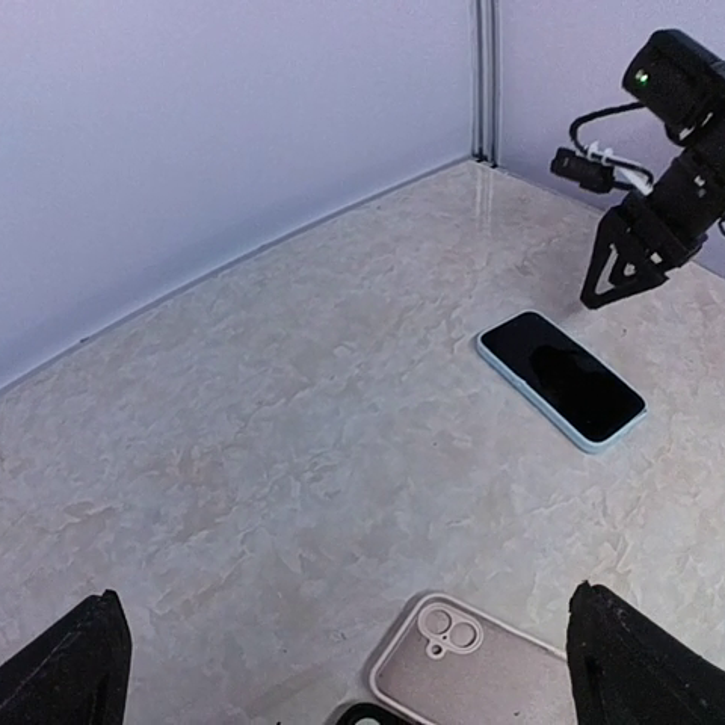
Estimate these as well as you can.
**Say how far the tool tip is from the phone at (594, 407). (in centimetres) Round it. Tell me briefly.**
approx 35 cm

